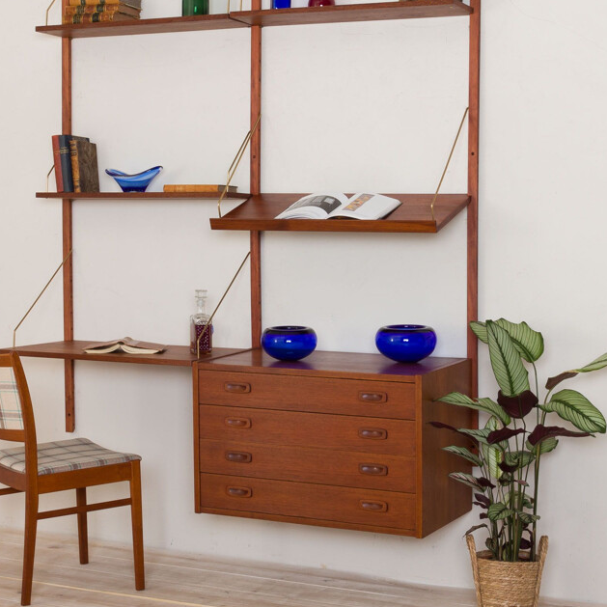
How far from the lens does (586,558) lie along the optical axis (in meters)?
3.56

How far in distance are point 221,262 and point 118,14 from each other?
3.28ft

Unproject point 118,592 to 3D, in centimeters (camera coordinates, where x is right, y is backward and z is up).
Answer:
(-64, -368, -100)

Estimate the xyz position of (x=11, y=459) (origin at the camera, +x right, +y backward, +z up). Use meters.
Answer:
(-0.99, -3.60, -0.53)

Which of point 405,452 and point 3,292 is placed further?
point 3,292

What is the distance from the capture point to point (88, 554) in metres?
4.03

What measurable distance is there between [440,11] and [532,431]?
1423 mm

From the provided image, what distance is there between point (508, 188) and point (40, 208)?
6.36 ft

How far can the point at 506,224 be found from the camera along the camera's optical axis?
3.60 m

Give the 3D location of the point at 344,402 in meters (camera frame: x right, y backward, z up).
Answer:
(0.13, -3.39, -0.32)

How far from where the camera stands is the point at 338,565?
3.90m

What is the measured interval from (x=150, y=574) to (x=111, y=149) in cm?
165

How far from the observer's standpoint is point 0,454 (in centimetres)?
371

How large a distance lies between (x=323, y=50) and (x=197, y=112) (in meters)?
0.56

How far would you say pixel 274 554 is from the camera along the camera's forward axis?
4.01 metres

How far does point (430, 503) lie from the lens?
3368 millimetres

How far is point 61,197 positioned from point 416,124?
4.60 ft

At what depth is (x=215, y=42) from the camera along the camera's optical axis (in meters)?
3.98

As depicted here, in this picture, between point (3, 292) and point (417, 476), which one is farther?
point (3, 292)

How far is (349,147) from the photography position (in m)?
3.80
